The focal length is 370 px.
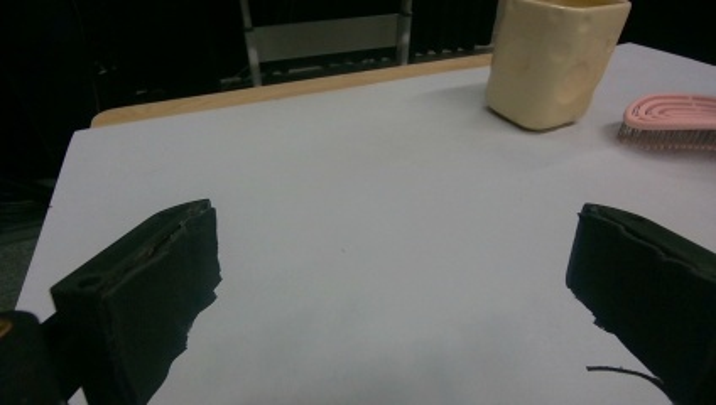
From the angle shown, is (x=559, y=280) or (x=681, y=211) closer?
(x=559, y=280)

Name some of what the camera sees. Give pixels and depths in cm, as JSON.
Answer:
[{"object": "brush", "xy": [671, 118], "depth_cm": 32.0}, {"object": "cup", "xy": [553, 59], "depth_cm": 31.1}]

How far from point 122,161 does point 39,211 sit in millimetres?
1410

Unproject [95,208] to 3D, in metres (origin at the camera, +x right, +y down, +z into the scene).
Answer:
(-0.190, 0.004, 0.263)

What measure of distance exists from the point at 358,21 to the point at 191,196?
1.677m

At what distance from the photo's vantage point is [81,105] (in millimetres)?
1259

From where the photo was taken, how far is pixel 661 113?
1.086 feet

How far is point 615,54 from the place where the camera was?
1.831ft

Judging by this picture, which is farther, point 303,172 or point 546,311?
point 303,172

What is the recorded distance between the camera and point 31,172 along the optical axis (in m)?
1.324

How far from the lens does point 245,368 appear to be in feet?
0.569

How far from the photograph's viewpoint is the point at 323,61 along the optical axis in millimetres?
1923

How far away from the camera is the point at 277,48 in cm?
166.1

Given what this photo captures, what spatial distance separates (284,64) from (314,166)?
5.585 feet

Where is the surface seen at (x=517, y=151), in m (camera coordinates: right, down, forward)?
(0.145, -0.047, 0.332)

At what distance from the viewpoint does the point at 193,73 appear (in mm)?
1596

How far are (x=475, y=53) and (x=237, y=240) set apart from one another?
2.644m
